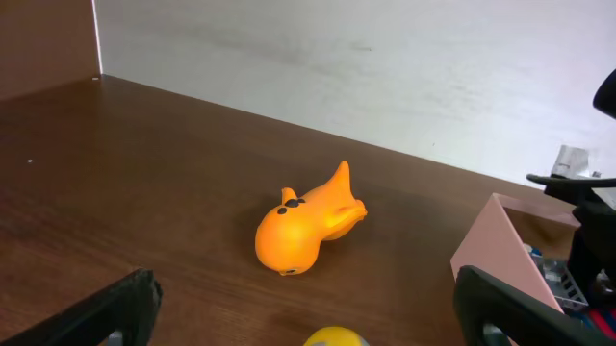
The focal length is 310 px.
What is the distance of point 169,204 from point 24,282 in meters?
0.14

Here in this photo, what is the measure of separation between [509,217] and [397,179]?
0.22m

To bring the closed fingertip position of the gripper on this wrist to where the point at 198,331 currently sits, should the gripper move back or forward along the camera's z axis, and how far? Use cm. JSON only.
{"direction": "forward", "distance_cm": 15.0}

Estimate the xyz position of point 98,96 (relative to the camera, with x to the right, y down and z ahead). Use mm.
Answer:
(-389, -143, 571)

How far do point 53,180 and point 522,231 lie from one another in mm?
522

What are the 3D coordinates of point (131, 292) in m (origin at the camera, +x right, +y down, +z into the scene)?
(-0.047, 0.031, 0.081)

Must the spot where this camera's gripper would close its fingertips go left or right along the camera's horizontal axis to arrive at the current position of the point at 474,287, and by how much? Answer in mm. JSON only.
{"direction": "right", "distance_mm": 46}

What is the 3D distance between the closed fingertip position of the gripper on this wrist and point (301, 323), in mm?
199

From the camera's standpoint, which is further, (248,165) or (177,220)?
(248,165)

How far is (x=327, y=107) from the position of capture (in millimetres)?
611

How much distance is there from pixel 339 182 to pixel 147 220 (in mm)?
214

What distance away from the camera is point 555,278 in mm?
279

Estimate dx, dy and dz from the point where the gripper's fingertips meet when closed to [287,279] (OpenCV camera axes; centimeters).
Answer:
(-2.1, 7.0, 21.1)

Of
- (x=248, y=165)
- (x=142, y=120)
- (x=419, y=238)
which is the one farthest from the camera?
(x=142, y=120)

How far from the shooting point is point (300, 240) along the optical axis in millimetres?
282

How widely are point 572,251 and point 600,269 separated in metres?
0.02

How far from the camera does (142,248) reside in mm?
302

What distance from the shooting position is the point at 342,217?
0.32 metres

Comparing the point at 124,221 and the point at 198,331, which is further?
the point at 124,221

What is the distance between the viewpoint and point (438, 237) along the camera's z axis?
411 mm

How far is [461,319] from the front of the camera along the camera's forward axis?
0.09m

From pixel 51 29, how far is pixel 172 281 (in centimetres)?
55.6

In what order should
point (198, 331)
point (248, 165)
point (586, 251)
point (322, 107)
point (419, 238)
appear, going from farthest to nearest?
point (322, 107), point (248, 165), point (419, 238), point (586, 251), point (198, 331)

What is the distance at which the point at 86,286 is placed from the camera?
0.844ft

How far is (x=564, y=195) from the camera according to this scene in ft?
0.96

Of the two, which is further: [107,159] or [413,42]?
[413,42]

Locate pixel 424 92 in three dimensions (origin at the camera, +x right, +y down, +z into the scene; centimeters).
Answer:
(20.9, -14.7, 56.4)
